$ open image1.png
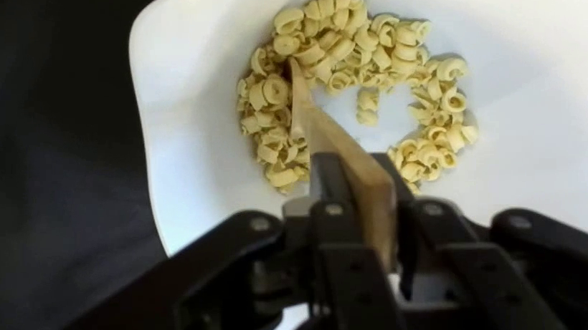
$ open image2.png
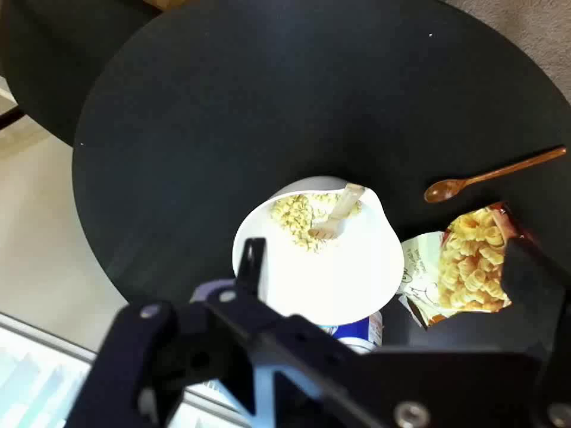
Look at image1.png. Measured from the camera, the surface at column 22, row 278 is 458 mm away.
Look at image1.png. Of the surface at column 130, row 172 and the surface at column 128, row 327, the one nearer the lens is the surface at column 128, row 327.
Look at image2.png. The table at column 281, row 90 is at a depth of 722 mm.
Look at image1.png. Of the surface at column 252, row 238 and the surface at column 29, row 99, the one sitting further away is the surface at column 29, row 99.
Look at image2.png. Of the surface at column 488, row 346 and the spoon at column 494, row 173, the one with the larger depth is the surface at column 488, row 346.
